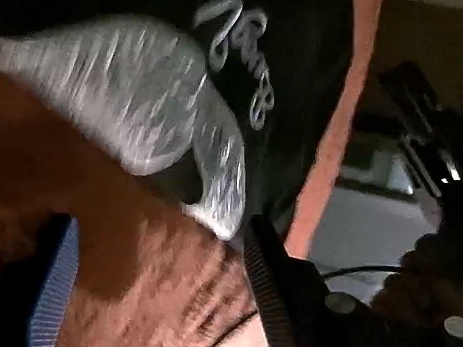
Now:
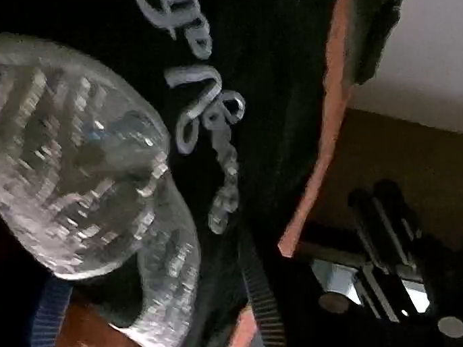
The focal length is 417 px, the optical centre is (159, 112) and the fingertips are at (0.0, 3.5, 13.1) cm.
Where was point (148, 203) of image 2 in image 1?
[196, 108]
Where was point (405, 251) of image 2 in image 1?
[432, 124]
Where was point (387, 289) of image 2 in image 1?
[426, 160]
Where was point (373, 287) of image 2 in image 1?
[413, 157]
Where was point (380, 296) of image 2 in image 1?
[420, 166]
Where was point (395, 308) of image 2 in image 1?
[434, 177]
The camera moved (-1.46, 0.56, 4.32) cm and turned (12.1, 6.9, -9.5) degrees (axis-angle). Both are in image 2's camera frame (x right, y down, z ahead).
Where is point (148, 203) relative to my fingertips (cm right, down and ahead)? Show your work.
Same point in image 1: (196, 108)
Lens distortion: small
With the camera's turn undone = (196, 108) rotated by (-12.1, -6.9, 9.5) degrees = (139, 199)
Parallax in x = 139 - 148 = -9 px, too small to triangulate
Depth by eye ≈ 13.1 cm
Right of the camera = (x - centre x) · depth / focal length = (148 - 159) · 13.1 / 417 = -0.3 cm
Down from the camera = (y - centre y) · depth / focal length = (203 - 112) · 13.1 / 417 = 2.9 cm
From the fingertips = (right, down, depth) - fingertips = (-0.3, 2.9, 13.1) - (0.0, 3.5, 13.1) = (-0.3, -0.6, 0.0) cm
Between the fingers? yes
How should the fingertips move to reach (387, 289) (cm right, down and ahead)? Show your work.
Same point in image 1: (426, 160)
Lens distortion: too large to triangulate
Depth by eye ≈ 26.0 cm
Right of the camera ≈ 17.3 cm
Down from the camera ≈ 13.4 cm
From the fingertips = (right, down, depth) - fingertips = (17.3, 13.4, 26.0) - (0.0, 3.5, 13.1) = (17.3, 9.9, 12.9) cm
Between the fingers? no
